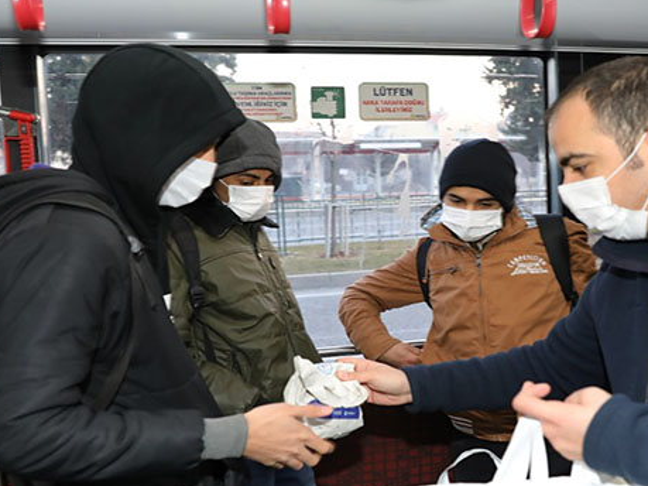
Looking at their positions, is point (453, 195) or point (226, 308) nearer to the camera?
point (226, 308)

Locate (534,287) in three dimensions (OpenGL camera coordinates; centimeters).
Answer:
(76, -16, -249)

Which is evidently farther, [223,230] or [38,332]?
[223,230]

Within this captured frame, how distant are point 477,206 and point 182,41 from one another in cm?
124

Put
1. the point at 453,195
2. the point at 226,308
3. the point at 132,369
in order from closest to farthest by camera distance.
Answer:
the point at 132,369, the point at 226,308, the point at 453,195

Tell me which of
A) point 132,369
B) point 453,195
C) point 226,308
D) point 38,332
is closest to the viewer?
point 38,332

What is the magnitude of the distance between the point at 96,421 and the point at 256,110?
1894 millimetres

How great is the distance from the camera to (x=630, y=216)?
4.27 feet

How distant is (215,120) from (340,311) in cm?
144

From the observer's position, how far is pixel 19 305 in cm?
117

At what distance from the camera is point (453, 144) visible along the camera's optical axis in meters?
3.07

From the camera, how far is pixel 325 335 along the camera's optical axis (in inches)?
124

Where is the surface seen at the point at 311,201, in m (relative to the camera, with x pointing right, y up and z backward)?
(-0.05, 0.18, -3.09)

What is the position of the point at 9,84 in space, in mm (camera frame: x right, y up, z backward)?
(-1154, 585, -2737)

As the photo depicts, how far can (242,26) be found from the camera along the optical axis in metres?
2.51

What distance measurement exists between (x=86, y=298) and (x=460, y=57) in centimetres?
224

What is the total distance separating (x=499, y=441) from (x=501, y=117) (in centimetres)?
145

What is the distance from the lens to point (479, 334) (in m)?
2.47

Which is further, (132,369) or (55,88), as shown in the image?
(55,88)

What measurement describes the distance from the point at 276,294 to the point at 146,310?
87cm

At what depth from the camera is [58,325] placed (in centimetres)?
116

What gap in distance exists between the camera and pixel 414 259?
2.83 meters

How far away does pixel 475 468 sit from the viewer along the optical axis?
2.46 m
